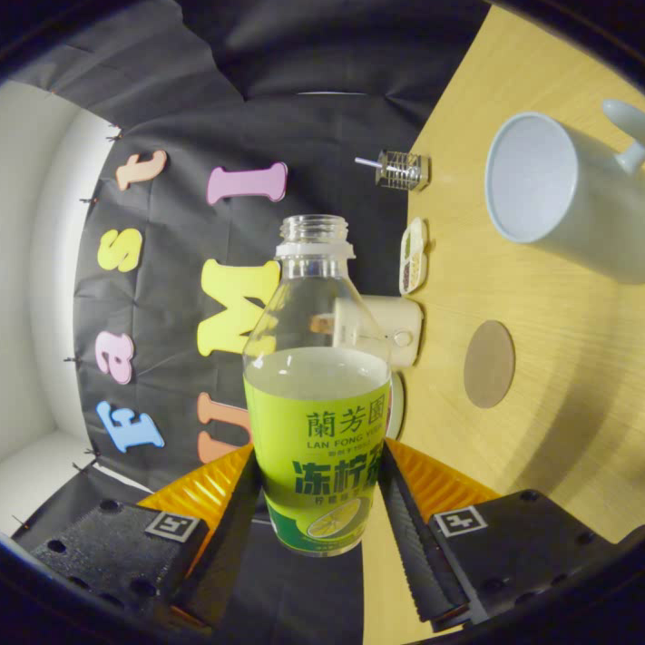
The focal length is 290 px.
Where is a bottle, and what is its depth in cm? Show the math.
Location: (315, 346)
Edges: (245, 388), (389, 382)
Span in pixels = sqrt((389 - 245)^2 + (388 - 382)^2) = 144 px
Real span: about 5.1 cm
Distance = focal length * real span / span in pixels = 290 * 5.1 / 144 = 10.3 cm
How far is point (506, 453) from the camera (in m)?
0.194
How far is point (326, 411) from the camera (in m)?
0.090
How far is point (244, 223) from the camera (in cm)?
82.2
